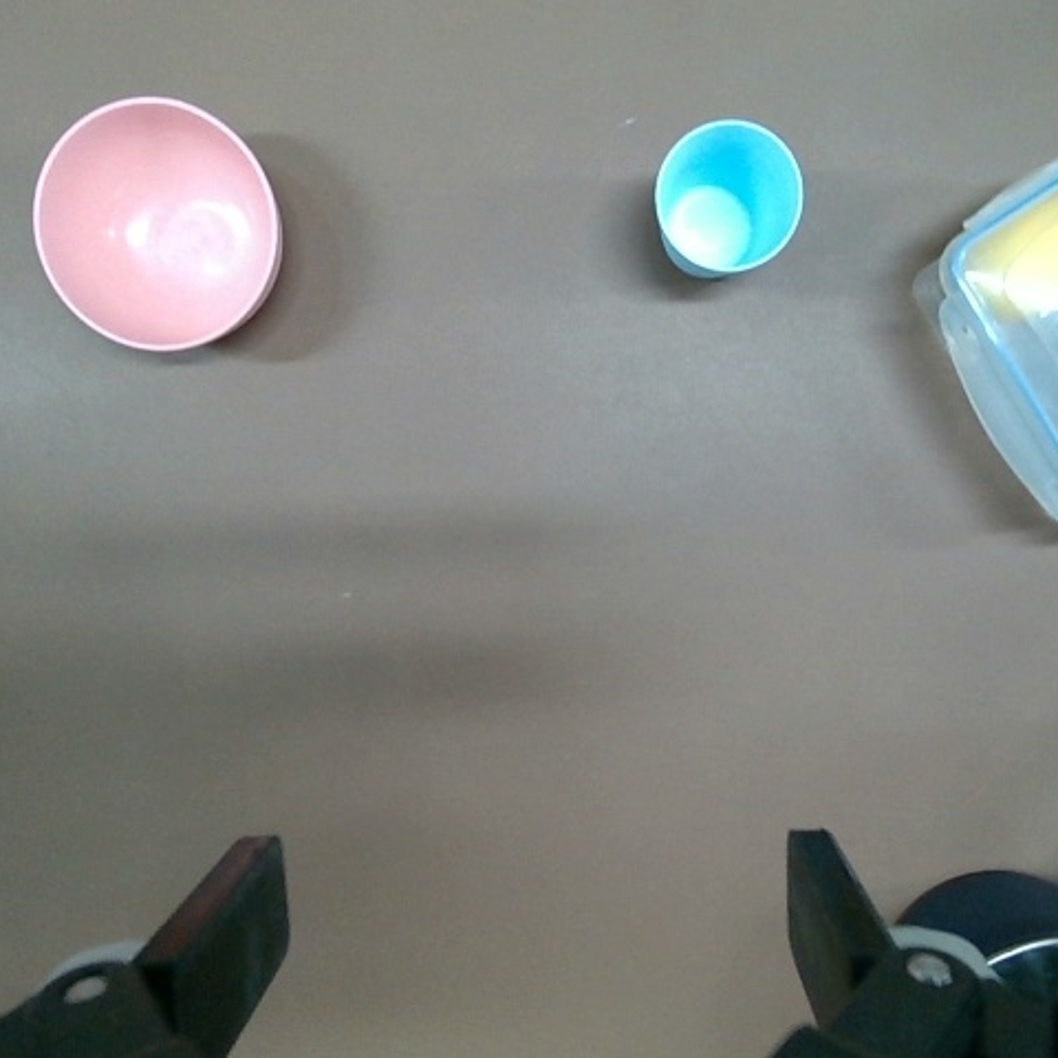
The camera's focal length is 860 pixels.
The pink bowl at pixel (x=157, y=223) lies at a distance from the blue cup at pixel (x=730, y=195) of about 341mm.
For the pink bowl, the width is 134mm.
